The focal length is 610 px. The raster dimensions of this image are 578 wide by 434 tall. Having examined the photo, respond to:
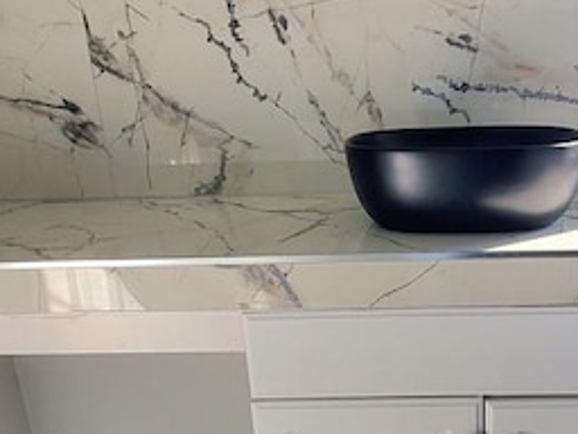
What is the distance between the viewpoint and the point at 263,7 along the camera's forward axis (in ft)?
4.27

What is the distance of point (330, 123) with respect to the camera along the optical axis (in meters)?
1.31

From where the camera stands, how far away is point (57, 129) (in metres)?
1.47

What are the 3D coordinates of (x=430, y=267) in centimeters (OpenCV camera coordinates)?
(20, 7, 83)

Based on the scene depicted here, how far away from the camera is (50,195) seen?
150cm

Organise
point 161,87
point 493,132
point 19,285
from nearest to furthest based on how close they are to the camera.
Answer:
1. point 19,285
2. point 493,132
3. point 161,87

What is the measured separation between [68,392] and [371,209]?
992mm

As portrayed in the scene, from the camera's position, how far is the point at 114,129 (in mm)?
1435

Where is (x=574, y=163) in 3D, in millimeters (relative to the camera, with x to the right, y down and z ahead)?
(438, -83, 876)

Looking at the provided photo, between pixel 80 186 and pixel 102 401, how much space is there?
52 cm

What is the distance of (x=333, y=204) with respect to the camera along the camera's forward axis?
123 cm

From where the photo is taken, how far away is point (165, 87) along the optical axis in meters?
1.39

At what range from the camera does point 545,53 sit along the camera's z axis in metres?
1.18

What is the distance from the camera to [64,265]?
3.19 feet

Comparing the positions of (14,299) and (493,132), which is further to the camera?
(493,132)

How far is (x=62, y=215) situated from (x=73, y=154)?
19 centimetres

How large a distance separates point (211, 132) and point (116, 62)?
23 cm

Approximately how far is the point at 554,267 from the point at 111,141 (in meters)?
1.00

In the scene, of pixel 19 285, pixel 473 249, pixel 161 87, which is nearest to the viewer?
pixel 473 249

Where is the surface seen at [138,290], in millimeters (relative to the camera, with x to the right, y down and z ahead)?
(-205, 112, 952)

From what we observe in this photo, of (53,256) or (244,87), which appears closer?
(53,256)

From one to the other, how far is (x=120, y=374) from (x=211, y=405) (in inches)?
8.8
